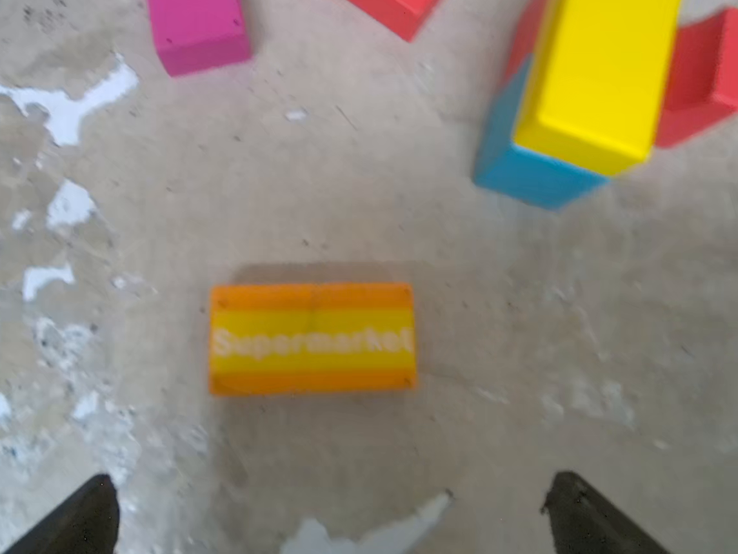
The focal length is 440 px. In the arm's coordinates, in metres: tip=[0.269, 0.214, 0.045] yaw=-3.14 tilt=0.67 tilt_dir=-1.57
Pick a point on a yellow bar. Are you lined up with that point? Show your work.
Yellow bar: pixel (603, 42)
Where the gripper would land, going straight down: (324, 460)
Error right in the picture ≈ 0.068 m
Error up in the picture ≈ 0.099 m
Picture right, in the arm's axes = (cos(yaw), sin(yaw)) = (cos(-3.14), sin(-3.14)) = (-1.000, -0.002)
Picture up, in the arm's axes = (-sin(yaw), cos(yaw)) = (0.002, -1.000)
Move = error right × picture right + error up × picture up = 0.068 × (-1.000, -0.002) + 0.099 × (0.002, -1.000) = (-0.068, -0.099) m
Target = tip + move = (0.269, 0.214) + (-0.068, -0.099) = (0.201, 0.115) m
Length of the move = √((-0.068)² + (-0.099)²) = 0.120 m
Lined up (within 0.02 m)? 0.120 ≥ 0.02, so no
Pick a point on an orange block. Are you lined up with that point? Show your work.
Orange block: pixel (313, 339)
Where the gripper would land, going straight down: (324, 460)
Error right in the picture ≈ -0.003 m
Error up in the picture ≈ 0.032 m
Picture right, in the arm's axes = (cos(yaw), sin(yaw)) = (cos(-3.14), sin(-3.14)) = (-1.000, -0.002)
Picture up, in the arm's axes = (-sin(yaw), cos(yaw)) = (0.002, -1.000)
Move = error right × picture right + error up × picture up = -0.003 × (-1.000, -0.002) + 0.032 × (0.002, -1.000) = (0.003, -0.032) m
Target = tip + move = (0.269, 0.214) + (0.003, -0.032) = (0.272, 0.182) m
Length of the move = √(0.003² + (-0.032)²) = 0.032 m
Lined up (within 0.02 m)? 0.032 ≥ 0.02, so no
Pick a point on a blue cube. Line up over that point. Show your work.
Blue cube: pixel (537, 175)
Where the gripper would land, going straight down: (324, 460)
Error right in the picture ≈ 0.061 m
Error up in the picture ≈ 0.076 m
Picture right, in the arm's axes = (cos(yaw), sin(yaw)) = (cos(-3.14), sin(-3.14)) = (-1.000, -0.002)
Picture up, in the arm's axes = (-sin(yaw), cos(yaw)) = (0.002, -1.000)
Move = error right × picture right + error up × picture up = 0.061 × (-1.000, -0.002) + 0.076 × (0.002, -1.000) = (-0.061, -0.076) m
Target = tip + move = (0.269, 0.214) + (-0.061, -0.076) = (0.208, 0.138) m
Length of the move = √((-0.061)² + (-0.076)²) = 0.097 m
Lined up before the move (within 0.02 m)? 0.097 ≥ 0.02, so no
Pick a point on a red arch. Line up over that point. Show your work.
Red arch: pixel (711, 75)
Where the gripper would land, going straight down: (324, 460)
Error right in the picture ≈ 0.110 m
Error up in the picture ≈ 0.102 m
Picture right, in the arm's axes = (cos(yaw), sin(yaw)) = (cos(-3.14), sin(-3.14)) = (-1.000, -0.002)
Picture up, in the arm's axes = (-sin(yaw), cos(yaw)) = (0.002, -1.000)
Move = error right × picture right + error up × picture up = 0.110 × (-1.000, -0.002) + 0.102 × (0.002, -1.000) = (-0.110, -0.102) m
Target = tip + move = (0.269, 0.214) + (-0.110, -0.102) = (0.159, 0.112) m
Length of the move = √((-0.110)² + (-0.102)²) = 0.150 m
Lined up before the move (within 0.02 m)? 0.150 ≥ 0.02, so no
